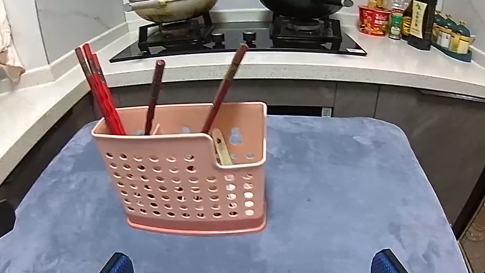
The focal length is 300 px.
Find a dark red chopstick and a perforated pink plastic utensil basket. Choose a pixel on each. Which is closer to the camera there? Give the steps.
Dark red chopstick: at (159, 62), depth ≈ 22.5 cm
Perforated pink plastic utensil basket: at (173, 187), depth ≈ 31.4 cm
Comparison: 22.5 < 31.4
Closer to the camera: dark red chopstick
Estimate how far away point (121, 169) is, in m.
0.307
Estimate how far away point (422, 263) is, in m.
0.309
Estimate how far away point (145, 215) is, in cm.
35.4
